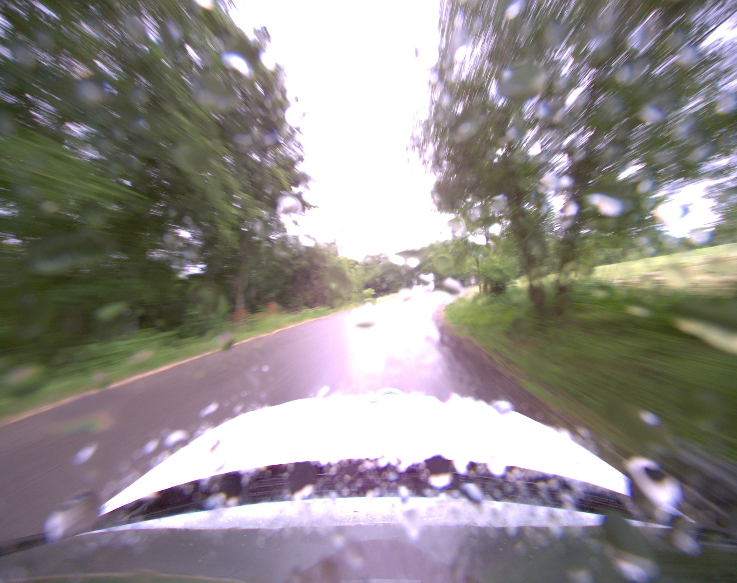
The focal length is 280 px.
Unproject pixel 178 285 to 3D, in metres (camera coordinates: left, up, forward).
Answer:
(12.23, 0.29, 17.28)

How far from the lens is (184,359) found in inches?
244

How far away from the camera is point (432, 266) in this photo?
72.5 meters

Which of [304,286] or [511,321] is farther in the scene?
[304,286]

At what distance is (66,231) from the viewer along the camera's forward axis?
1260 cm

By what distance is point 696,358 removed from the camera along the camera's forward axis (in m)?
3.87

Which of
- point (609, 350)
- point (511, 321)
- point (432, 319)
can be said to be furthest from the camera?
point (432, 319)

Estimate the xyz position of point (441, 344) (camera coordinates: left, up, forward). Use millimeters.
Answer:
(-1906, -1530, 7784)

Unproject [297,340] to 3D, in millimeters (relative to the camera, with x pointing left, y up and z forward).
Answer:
(2254, -1484, 8168)

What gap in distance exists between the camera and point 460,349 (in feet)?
23.5

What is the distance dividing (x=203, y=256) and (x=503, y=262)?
1608 cm

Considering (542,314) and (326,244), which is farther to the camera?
(326,244)

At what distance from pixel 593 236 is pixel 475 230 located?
248 inches

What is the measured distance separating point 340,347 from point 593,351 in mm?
5479

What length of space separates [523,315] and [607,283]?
5.95m

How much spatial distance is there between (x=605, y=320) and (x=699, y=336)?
2.31 m

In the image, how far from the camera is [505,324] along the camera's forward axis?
9144 mm

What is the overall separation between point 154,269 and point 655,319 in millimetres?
21032

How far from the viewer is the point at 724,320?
16.8 feet

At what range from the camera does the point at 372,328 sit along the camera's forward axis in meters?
10.9

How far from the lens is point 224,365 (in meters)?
5.63

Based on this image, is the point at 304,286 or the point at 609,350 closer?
the point at 609,350

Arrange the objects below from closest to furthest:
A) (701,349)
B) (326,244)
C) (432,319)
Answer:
(701,349), (432,319), (326,244)
